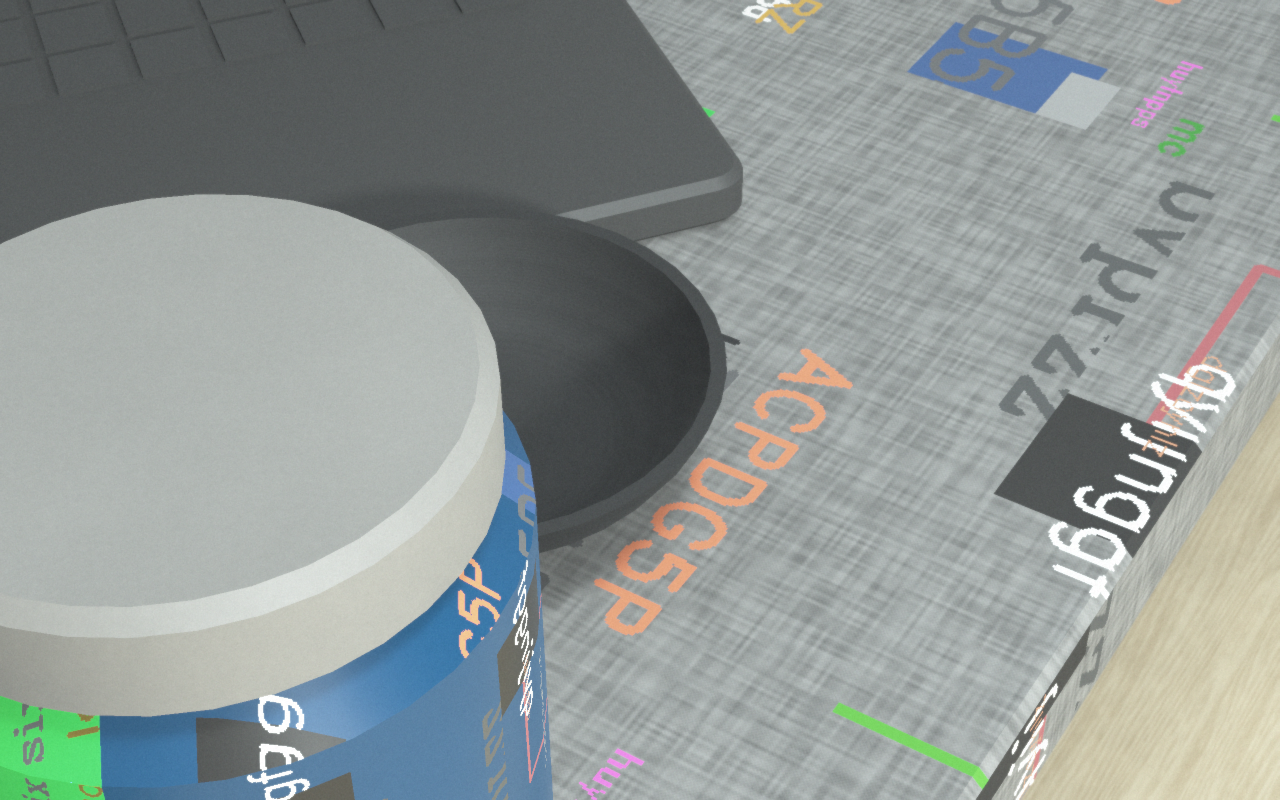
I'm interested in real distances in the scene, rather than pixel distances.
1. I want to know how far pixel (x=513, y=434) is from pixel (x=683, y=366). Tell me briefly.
Around 0.172 meters.
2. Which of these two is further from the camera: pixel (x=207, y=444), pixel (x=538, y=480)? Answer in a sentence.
That's pixel (x=538, y=480).
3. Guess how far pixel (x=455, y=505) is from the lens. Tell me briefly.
0.215 meters from the camera.
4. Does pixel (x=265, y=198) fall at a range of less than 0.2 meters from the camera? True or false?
false
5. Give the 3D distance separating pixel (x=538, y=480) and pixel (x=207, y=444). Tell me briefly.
Just about 0.195 meters.
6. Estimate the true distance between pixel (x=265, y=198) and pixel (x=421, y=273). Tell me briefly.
Close to 0.023 meters.
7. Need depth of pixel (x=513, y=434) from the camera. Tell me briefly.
0.247 meters, roughly.
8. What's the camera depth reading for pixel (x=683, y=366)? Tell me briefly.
Roughly 0.417 meters.
